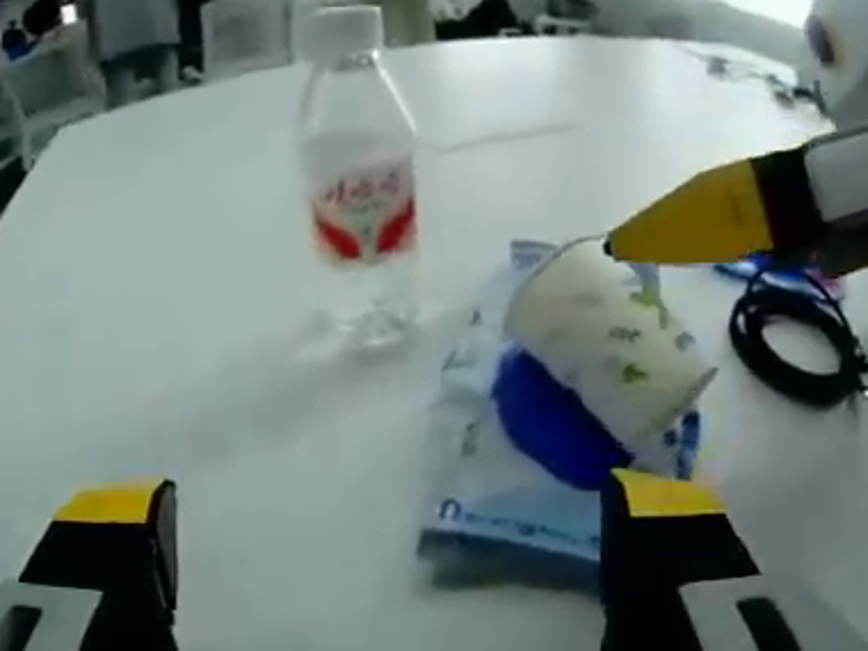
Query: Would a block dropped immediately to the image-left of the white paper cup crowd the space between the white paper cup and the bottle at column 355, row 124?
Result: yes
Query: Suppose the bottle at column 355, row 124 and the white paper cup swapped positions. From the camera's view, which side of the white paper cup would the bottle at column 355, row 124 sit on, left or right?
Result: right
